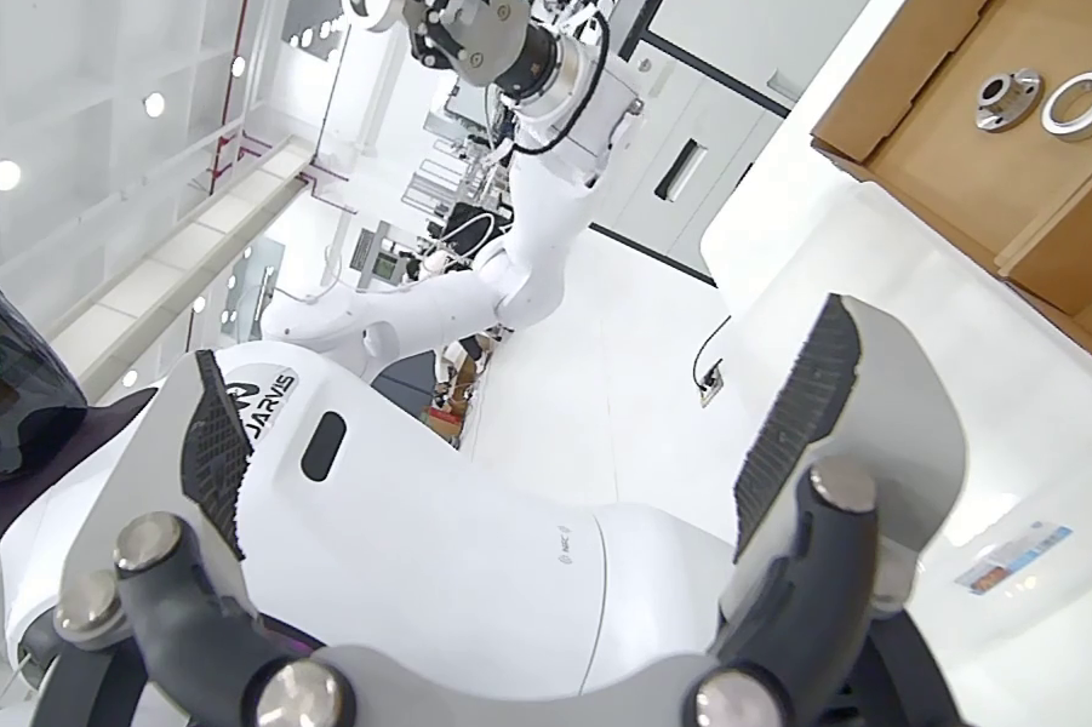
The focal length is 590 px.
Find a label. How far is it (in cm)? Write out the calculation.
Location: (1010, 556)
Endpoints: (965, 586), (1056, 524)
Size in the image = sqrt((1056 - 965)**2 + (586 - 524)**2) = 110 px
Real size ~ 6.7 cm
Depth = focal length * real size / size in the image = 590 * 6.7 / 110 = 35.9 cm
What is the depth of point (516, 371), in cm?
504.9
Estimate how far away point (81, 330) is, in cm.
549.1
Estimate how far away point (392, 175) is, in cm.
675.6
